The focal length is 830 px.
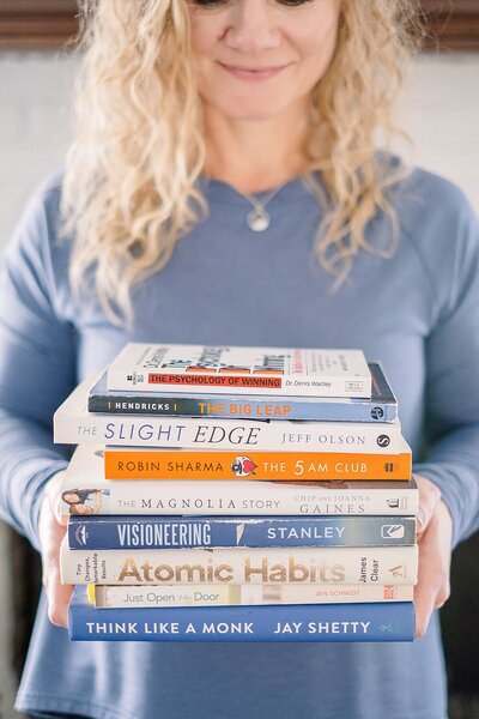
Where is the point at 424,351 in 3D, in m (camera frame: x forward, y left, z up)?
(1.10, -0.24, 0.01)

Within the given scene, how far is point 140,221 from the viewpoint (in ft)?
3.53

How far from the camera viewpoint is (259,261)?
105 cm

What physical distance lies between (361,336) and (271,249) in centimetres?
16

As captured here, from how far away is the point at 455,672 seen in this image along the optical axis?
159 centimetres

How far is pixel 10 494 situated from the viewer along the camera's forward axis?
978 mm

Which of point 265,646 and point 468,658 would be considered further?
point 468,658

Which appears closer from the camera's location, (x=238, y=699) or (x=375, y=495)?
(x=375, y=495)

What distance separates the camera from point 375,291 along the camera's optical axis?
1053mm

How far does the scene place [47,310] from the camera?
1.10m

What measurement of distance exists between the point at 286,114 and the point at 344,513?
0.58m

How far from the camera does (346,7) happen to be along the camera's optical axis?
1.04m

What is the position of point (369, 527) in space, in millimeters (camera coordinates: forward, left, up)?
(755, -118, -153)

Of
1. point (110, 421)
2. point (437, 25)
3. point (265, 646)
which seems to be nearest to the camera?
point (110, 421)

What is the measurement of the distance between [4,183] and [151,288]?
861 mm

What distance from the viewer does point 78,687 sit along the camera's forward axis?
1.06 meters

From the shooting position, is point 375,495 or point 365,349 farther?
point 365,349

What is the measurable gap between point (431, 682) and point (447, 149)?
3.53ft

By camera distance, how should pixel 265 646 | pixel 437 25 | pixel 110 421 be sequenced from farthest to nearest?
pixel 437 25 → pixel 265 646 → pixel 110 421

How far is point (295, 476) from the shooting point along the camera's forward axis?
2.47 ft

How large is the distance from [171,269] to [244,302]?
0.11m

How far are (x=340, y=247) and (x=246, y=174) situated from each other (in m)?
0.16

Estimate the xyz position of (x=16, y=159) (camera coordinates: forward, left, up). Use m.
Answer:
(1.76, 0.47, 0.42)
